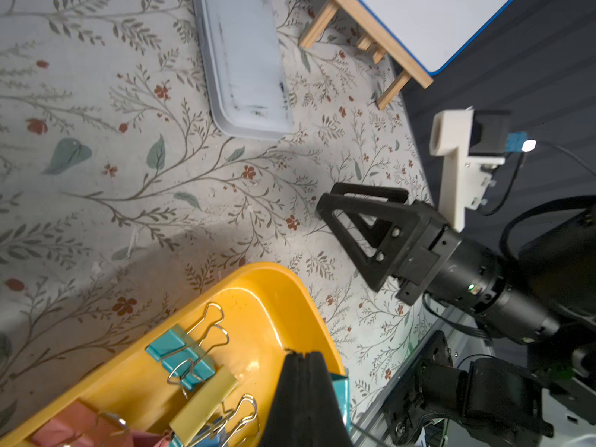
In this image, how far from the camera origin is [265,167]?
0.29m

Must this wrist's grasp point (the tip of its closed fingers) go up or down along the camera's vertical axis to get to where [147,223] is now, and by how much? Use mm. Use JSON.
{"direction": "up", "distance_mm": 50}

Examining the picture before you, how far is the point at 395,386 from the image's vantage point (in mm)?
369

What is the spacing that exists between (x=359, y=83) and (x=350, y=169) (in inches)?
6.48

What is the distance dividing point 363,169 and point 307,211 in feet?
0.47

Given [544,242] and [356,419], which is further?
[356,419]

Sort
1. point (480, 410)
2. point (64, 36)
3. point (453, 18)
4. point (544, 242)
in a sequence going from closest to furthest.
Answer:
point (544, 242)
point (64, 36)
point (480, 410)
point (453, 18)

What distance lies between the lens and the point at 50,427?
0.485 ft

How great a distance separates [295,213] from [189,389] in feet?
0.64

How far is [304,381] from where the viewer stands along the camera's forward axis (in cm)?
7.9

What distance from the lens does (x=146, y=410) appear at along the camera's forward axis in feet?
0.62

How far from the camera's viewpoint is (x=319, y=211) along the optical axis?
0.21 meters

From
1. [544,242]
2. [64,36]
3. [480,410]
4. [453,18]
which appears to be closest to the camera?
[544,242]

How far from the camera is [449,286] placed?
0.666 feet

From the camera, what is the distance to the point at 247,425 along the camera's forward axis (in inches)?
9.16

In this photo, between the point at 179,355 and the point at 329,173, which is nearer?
the point at 179,355

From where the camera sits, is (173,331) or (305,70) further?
(305,70)

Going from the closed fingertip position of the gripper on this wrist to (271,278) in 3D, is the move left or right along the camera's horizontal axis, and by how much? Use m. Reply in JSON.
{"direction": "left", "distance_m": 0.024}

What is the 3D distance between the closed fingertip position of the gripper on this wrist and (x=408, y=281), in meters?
0.13

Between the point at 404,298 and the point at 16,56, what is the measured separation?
0.33 metres

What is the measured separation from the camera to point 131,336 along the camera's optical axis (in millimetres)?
195

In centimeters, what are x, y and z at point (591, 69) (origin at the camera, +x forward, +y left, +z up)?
(39.0, -46.3, 22.8)

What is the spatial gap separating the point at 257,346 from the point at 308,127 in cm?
26.6

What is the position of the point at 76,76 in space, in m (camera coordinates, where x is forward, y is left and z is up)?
(0.200, 0.176, 0.110)

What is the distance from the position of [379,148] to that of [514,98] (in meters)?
0.28

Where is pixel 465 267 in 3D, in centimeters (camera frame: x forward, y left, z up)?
(19.7, -13.2, -3.2)

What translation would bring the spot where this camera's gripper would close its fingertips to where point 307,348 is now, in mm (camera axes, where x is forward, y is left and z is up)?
(155, -9, -67)
